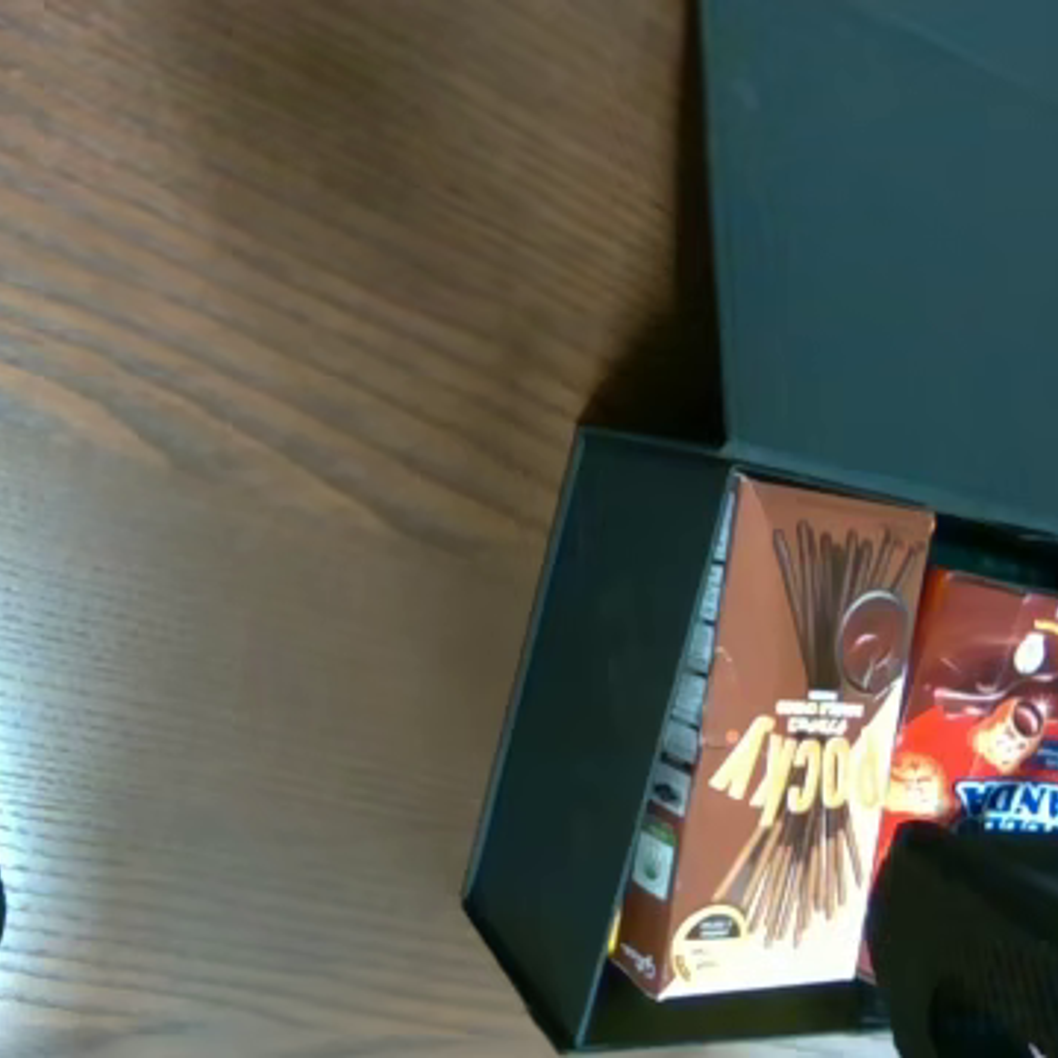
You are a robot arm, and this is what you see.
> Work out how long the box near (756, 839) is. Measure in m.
About 0.15 meters
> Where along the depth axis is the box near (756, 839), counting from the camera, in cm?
About 27 centimeters
